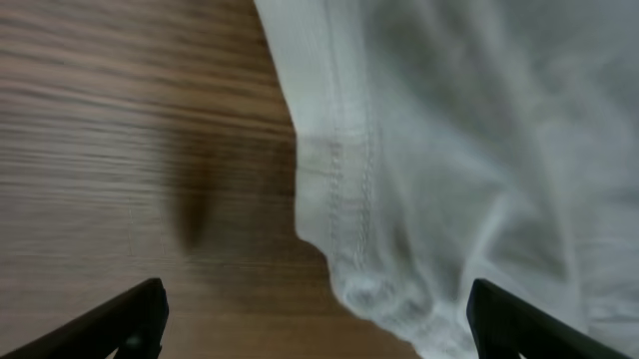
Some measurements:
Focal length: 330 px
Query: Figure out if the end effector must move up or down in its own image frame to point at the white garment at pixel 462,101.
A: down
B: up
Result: B: up
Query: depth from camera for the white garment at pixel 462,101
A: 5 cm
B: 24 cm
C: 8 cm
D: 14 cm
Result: C: 8 cm
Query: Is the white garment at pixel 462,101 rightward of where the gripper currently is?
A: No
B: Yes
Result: B: Yes
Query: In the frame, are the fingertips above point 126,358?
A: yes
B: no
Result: A: yes
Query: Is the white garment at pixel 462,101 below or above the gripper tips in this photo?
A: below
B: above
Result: B: above
